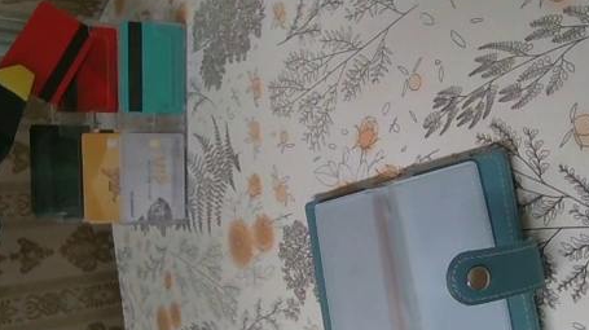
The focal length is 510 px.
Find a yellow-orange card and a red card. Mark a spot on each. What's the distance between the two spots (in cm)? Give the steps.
Yellow-orange card: pixel (101, 148), depth ≈ 48.3 cm
Red card: pixel (52, 42), depth ≈ 47.2 cm
Difference across the image ≈ 10.8 cm
Depth difference = 48.3 − 47.2 = 1.1 cm
Distance = √(difference across the image² + depth difference²) = √(10.8² + 1.1²) = 10.9 cm
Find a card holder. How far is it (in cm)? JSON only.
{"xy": [429, 275], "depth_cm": 26.1}
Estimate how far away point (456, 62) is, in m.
0.257
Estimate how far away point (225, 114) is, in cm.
44.0
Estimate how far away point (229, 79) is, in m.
0.432
